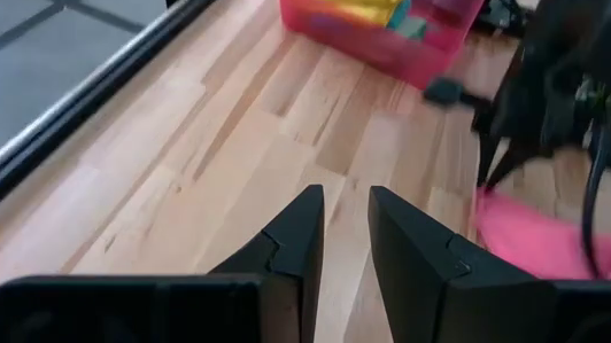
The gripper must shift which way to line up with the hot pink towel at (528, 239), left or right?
The hot pink towel at (528, 239) lies to the gripper's right.
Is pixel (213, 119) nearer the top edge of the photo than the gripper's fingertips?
Yes.
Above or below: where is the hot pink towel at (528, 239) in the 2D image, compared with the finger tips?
In the 2D image, the hot pink towel at (528, 239) is below the finger tips.
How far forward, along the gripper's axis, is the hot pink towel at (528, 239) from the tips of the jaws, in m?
Only counting the approach direction, the hot pink towel at (528, 239) is forward of the fingertip plane by 0.210m.
